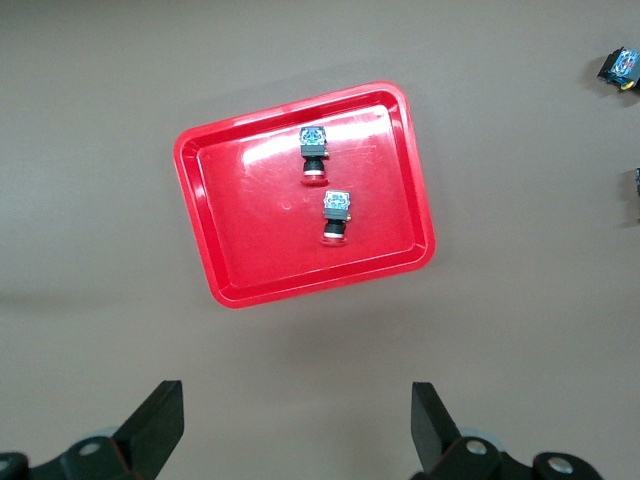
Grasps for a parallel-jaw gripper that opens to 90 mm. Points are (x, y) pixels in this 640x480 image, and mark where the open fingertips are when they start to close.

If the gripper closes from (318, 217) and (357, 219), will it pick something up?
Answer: Yes

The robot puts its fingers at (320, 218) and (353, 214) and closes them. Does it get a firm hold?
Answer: Yes

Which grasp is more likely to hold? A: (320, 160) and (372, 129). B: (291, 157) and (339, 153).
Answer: B

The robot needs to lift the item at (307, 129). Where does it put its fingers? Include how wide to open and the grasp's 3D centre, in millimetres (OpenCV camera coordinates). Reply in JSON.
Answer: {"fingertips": [[295, 156], [335, 155]], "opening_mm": 56, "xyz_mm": [-11, -125, 550]}

